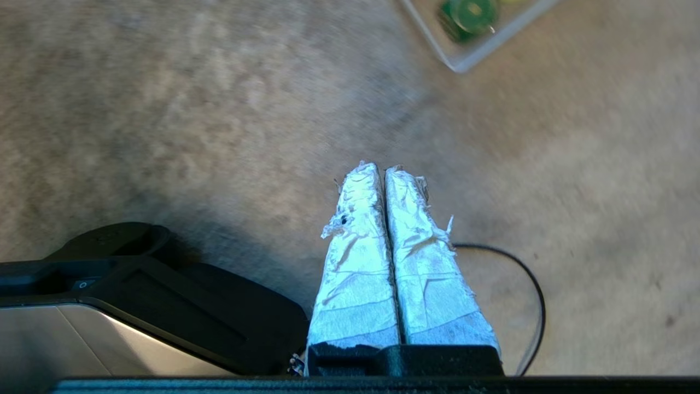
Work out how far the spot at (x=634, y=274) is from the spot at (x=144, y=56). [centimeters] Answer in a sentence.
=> In the real scene, the spot at (x=634, y=274) and the spot at (x=144, y=56) are separated by 74.6 cm, point to point.
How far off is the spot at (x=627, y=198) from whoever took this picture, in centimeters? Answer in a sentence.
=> The distance from the camera to the spot at (x=627, y=198) is 48.1 cm.
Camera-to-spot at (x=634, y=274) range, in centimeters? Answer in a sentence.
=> The range from the camera to the spot at (x=634, y=274) is 51.9 cm.
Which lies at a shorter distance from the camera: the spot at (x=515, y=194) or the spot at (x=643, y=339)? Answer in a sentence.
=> Between the spot at (x=515, y=194) and the spot at (x=643, y=339), the lens is nearest to the spot at (x=515, y=194).
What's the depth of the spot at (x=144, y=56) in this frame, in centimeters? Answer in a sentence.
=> Along the camera's viewing axis, the spot at (x=144, y=56) is 43.7 cm out.
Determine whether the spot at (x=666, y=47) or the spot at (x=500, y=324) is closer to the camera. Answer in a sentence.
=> Of the spot at (x=666, y=47) and the spot at (x=500, y=324), the lower depth value goes to the spot at (x=666, y=47).
